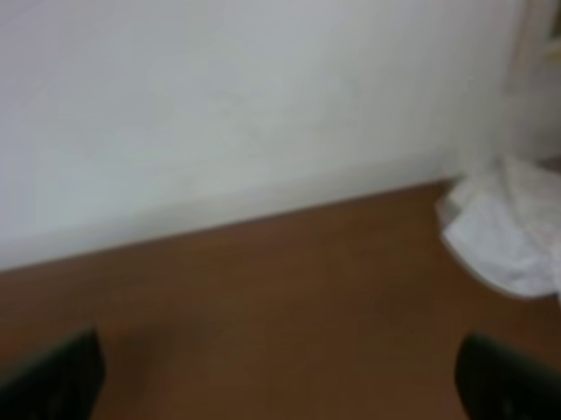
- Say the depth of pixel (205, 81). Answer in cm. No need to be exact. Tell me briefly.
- Pixel (205, 81) appears at a camera distance of 40 centimeters.
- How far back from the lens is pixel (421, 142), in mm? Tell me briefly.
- From the viewpoint of this photo, pixel (421, 142) is 485 millimeters away.
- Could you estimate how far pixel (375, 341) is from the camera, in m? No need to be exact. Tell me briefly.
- Pixel (375, 341) appears at a camera distance of 0.40 meters.
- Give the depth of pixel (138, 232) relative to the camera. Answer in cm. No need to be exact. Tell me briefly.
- Pixel (138, 232) sits 54 centimeters from the camera.
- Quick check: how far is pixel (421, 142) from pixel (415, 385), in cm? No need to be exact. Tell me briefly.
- The vector from pixel (421, 142) to pixel (415, 385) has a length of 29 centimeters.
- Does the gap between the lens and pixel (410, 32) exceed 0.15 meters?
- yes
